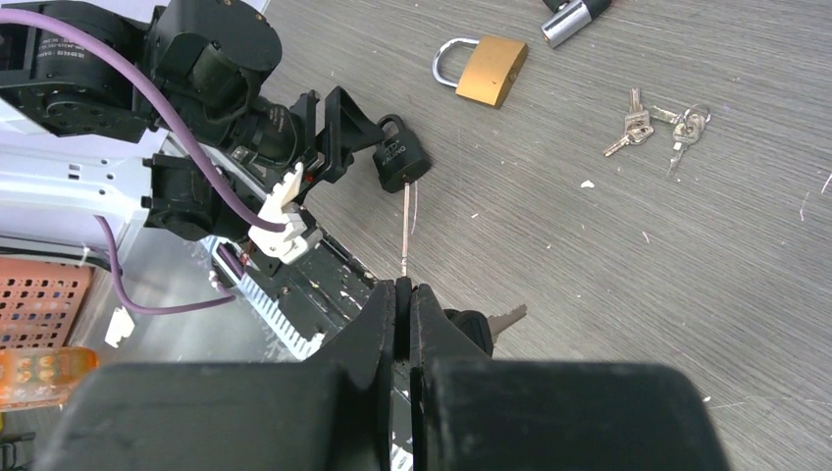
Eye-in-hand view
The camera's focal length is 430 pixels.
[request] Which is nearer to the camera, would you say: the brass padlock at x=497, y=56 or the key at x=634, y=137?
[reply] The key.
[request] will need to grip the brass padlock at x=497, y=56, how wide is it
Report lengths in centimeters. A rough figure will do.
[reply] 7 cm.
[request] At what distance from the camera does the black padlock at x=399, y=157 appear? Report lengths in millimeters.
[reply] 443 mm.
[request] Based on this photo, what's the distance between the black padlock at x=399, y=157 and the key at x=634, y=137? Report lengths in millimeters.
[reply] 218 mm.
